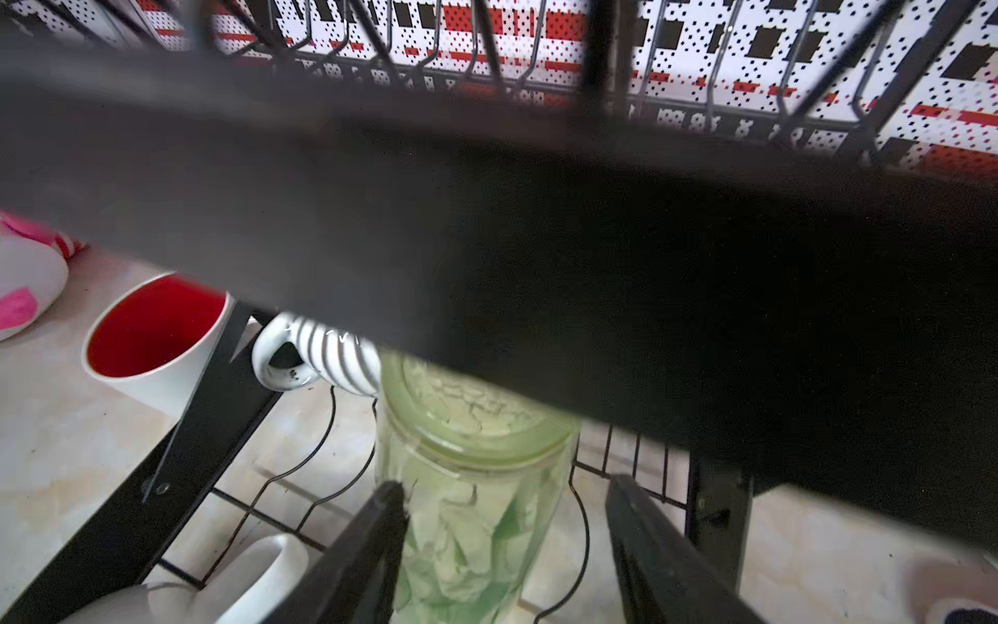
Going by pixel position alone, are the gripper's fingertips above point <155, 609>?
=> yes
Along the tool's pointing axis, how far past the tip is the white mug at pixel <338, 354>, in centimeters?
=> 10.9 centimeters
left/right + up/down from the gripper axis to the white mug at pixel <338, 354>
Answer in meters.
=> left 0.098 meters, then down 0.027 meters
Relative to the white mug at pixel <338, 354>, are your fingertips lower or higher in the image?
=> lower
